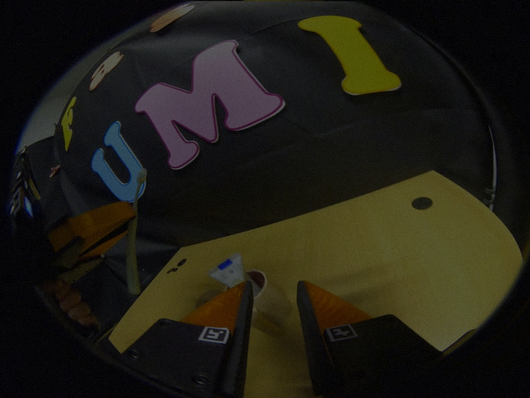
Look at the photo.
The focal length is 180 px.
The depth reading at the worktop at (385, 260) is 233 millimetres.
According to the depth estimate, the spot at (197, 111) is 372 millimetres from the camera.
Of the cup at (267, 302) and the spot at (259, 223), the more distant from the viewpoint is the spot at (259, 223).
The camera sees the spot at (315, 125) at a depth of 362 millimetres.
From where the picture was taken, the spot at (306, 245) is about 396 millimetres away.
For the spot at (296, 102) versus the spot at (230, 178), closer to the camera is the spot at (296, 102).
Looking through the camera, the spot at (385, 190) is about 404 millimetres away.
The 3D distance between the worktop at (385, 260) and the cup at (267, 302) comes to 209 millimetres.
